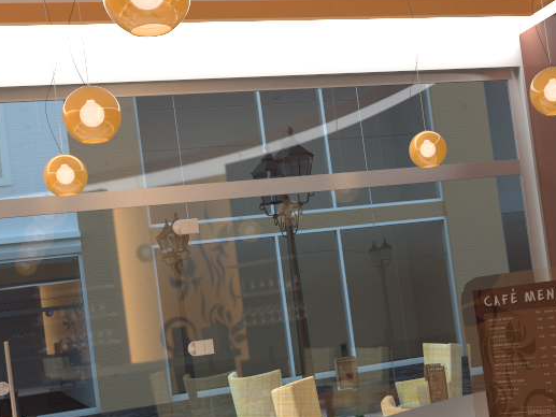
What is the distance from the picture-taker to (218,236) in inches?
313

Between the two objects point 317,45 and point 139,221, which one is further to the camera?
point 317,45

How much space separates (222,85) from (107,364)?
250 centimetres

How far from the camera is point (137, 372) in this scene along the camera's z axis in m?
7.60

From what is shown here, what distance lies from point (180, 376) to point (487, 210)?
10.5 feet

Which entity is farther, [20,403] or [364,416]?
[364,416]

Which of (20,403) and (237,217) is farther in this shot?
(237,217)

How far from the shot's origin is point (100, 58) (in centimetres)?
779

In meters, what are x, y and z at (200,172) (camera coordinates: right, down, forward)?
(-0.64, -0.29, 7.99)

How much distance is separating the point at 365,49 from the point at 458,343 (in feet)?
8.98

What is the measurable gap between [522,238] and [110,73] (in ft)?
13.0

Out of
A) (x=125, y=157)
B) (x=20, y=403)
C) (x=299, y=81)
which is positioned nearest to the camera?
(x=20, y=403)

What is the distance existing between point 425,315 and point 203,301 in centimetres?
201

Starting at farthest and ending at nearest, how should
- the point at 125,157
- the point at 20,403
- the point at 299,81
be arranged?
the point at 299,81, the point at 125,157, the point at 20,403

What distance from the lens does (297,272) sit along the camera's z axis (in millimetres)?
8105

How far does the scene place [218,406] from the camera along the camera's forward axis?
25.4ft

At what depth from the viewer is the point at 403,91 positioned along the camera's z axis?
8636 millimetres

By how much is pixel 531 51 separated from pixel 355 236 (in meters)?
2.42

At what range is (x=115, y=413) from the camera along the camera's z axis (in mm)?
7511

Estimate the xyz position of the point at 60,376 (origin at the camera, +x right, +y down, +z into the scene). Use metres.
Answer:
(-1.69, 1.31, 7.43)

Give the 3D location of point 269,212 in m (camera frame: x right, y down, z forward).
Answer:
(-0.07, 0.03, 8.11)

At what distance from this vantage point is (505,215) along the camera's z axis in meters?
8.76

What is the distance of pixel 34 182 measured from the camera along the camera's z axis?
24.9ft
